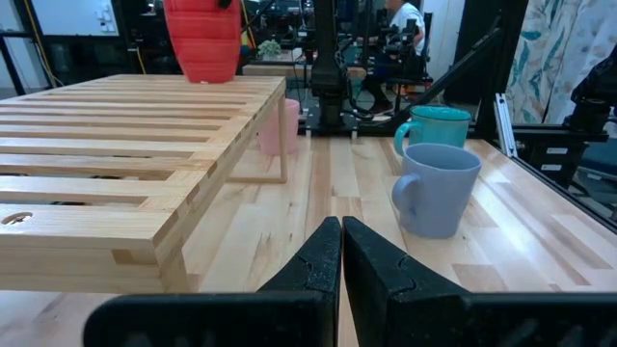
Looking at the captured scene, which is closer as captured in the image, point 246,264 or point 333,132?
point 246,264

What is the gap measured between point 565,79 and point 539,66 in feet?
1.660

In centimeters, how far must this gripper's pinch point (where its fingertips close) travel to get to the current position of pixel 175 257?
6.6

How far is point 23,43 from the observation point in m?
4.419

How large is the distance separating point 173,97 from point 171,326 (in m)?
0.308

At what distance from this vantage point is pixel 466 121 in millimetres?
553

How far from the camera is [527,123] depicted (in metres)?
0.819

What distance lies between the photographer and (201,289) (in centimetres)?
33.0

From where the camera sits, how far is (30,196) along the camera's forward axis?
0.429ft

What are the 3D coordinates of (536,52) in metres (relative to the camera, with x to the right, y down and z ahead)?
(2.536, -1.400, 3.471)

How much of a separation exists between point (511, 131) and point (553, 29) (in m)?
3.658

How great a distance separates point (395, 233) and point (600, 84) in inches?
25.60

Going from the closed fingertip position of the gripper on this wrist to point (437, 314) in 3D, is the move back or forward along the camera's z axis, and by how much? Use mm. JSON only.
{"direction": "back", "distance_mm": 68}

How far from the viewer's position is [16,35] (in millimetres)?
4327

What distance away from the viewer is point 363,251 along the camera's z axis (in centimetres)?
7.7

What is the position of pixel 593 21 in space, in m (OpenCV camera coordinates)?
(2.414, -1.328, 2.647)

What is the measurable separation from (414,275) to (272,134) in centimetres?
58.7

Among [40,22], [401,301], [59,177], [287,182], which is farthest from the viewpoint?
[40,22]

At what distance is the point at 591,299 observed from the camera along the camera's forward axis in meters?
0.035

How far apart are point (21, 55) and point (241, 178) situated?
5.826 meters

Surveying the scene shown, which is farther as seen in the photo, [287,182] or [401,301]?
[287,182]

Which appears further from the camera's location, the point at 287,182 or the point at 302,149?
the point at 302,149

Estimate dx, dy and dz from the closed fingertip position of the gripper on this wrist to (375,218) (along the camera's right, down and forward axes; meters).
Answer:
(0.084, 0.042, 0.348)

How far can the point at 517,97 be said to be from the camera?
3.741m

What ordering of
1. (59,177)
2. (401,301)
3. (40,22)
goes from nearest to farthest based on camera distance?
(401,301) → (59,177) → (40,22)

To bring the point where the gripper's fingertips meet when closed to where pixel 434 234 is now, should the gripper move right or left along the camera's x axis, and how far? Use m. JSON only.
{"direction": "right", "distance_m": 0.151}

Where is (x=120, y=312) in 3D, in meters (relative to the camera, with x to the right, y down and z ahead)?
(-0.022, 0.015, 0.035)
